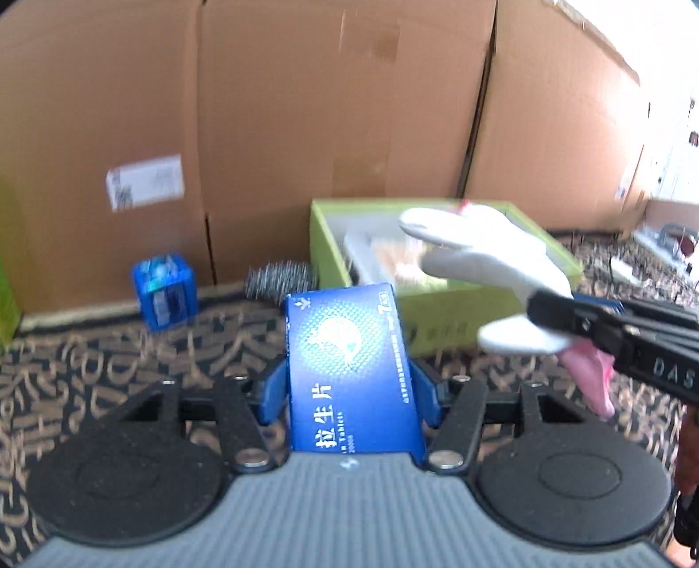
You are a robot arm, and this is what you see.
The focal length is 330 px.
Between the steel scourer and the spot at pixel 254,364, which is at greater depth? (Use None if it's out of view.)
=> steel scourer
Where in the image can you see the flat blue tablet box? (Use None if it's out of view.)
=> 352,372
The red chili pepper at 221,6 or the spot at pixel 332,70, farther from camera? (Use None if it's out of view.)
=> None
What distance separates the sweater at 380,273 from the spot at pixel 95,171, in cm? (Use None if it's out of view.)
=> None
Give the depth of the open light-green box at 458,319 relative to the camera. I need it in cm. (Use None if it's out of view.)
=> 28.5
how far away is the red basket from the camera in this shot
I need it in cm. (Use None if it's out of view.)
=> None
